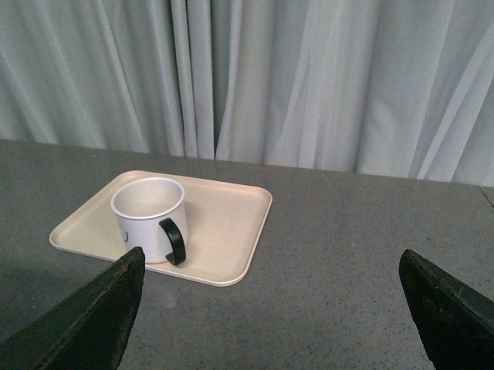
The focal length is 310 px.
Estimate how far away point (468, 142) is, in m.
0.540
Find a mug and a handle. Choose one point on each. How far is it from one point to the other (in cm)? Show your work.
Mug: at (148, 206), depth ≈ 45.8 cm
Handle: at (175, 257), depth ≈ 37.9 cm
Difference across the image ≈ 8.4 cm
Depth difference = 45.8 - 37.9 = 7.9 cm
Total distance = √(difference across the image² + depth difference²) = √(8.4² + 7.9²) = 11.5 cm
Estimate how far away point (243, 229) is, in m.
0.483
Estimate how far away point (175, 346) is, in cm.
32.2
